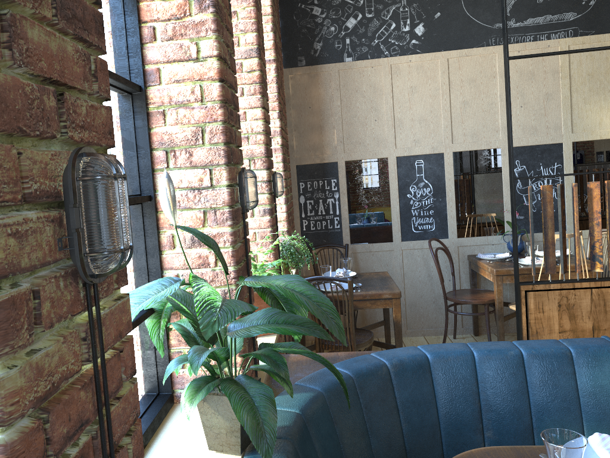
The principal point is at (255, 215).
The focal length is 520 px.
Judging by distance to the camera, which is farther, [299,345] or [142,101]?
[142,101]

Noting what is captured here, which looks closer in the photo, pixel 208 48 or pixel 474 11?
pixel 208 48

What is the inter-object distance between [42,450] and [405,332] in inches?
183

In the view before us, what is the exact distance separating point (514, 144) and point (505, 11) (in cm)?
199

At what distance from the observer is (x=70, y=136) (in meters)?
0.61

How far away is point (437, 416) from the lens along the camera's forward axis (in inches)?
75.9

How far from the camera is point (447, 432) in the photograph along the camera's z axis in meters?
1.92

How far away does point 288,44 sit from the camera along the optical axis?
15.7ft

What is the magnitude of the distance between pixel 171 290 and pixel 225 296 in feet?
1.63

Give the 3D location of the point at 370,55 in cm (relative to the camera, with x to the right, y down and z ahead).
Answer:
(103, -142, 469)

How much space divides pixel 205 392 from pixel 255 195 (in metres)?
0.72

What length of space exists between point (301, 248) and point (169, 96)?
2.07 metres

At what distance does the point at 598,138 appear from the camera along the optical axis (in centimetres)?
448

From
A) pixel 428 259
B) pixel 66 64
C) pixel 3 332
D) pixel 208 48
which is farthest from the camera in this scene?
pixel 428 259

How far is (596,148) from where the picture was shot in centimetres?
449

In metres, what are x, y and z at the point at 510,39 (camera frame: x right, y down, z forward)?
(2.20, -1.52, 4.53)

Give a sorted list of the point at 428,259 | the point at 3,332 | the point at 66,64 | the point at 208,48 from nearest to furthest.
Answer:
the point at 3,332, the point at 66,64, the point at 208,48, the point at 428,259

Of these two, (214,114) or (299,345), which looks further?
(214,114)

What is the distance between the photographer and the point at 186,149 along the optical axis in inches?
65.1

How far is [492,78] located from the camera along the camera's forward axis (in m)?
4.56

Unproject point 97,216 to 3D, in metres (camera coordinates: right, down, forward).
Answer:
(-0.17, 0.00, 0.57)

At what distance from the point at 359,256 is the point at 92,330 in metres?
4.36

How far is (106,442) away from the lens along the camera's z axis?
2.11ft
